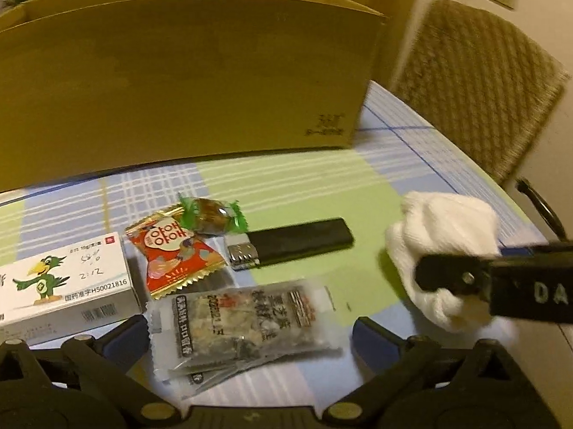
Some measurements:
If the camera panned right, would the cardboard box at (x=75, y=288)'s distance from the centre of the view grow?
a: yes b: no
a

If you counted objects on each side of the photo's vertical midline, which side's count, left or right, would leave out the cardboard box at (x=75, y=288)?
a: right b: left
a

